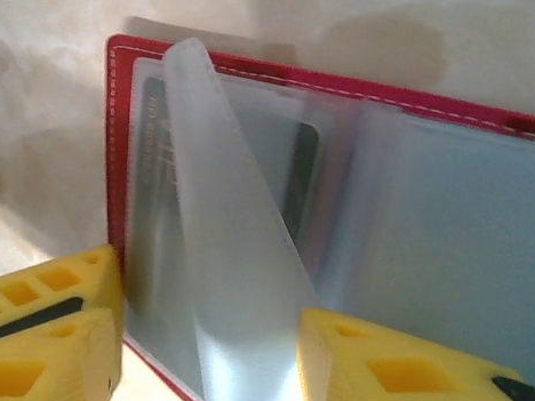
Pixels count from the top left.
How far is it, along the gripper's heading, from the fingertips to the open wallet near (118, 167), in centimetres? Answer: about 5.9cm
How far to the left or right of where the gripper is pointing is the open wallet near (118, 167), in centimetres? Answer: 2.7cm left
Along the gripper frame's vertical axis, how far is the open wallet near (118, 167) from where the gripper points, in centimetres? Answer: 0.9cm up
